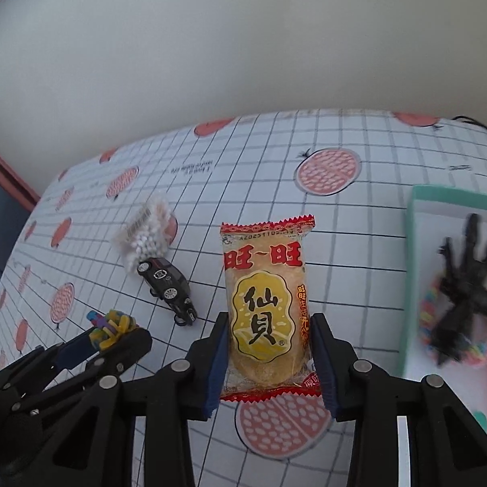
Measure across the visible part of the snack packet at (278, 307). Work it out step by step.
Actual size ≈ 3.6 cm
Opposite edges: (228, 309), (307, 307)
Size in pixels = sqrt((307 - 228)^2 + (309 - 307)^2) = 79 px
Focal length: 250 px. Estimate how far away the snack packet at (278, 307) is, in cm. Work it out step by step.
Distance from the camera = focal length * actual size / size in pixels = 250 * 3.6 / 79 = 11.4 cm
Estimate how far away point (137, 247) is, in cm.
20.6
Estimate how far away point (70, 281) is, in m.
0.268
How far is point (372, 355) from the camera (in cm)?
14.2
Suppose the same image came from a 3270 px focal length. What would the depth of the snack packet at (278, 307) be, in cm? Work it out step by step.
Distance from the camera = focal length * actual size / size in pixels = 3270 * 3.6 / 79 = 149.0 cm
